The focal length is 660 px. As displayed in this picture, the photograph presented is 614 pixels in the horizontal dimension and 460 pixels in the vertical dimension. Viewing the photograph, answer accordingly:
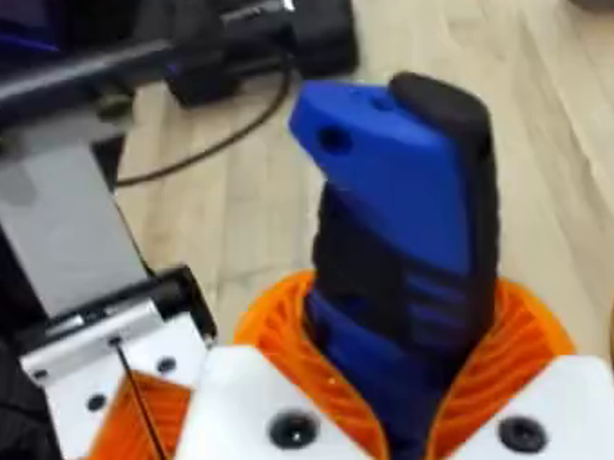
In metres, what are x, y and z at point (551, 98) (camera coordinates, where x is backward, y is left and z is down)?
(-0.672, -0.255, -0.138)

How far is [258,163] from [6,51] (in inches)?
21.21

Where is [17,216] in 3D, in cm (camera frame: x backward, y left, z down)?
(-35.1, 14.3, -0.6)

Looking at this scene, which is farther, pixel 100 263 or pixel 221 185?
pixel 221 185

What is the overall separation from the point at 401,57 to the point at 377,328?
68.7 centimetres

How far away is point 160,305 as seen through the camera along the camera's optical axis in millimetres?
380

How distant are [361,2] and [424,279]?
2.707ft

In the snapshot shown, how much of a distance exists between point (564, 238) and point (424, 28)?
0.391 meters

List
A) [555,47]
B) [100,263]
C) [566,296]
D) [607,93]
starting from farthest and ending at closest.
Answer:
[555,47] → [607,93] → [566,296] → [100,263]

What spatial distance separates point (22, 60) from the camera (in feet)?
3.377

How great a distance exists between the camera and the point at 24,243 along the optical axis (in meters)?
0.358

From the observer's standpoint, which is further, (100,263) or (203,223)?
(203,223)

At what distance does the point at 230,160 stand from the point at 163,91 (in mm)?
198

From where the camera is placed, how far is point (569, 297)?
499mm

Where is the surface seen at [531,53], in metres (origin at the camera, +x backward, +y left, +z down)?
(-0.735, -0.255, -0.201)

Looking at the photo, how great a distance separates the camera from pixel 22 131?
336mm

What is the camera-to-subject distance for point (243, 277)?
0.613 m

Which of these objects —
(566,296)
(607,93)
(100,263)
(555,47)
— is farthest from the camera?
(555,47)

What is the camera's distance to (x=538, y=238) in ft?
1.806

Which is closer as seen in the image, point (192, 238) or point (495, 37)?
point (192, 238)

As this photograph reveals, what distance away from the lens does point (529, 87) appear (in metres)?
0.695

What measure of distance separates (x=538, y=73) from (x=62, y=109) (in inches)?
21.11

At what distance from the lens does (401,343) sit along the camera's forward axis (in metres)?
0.156
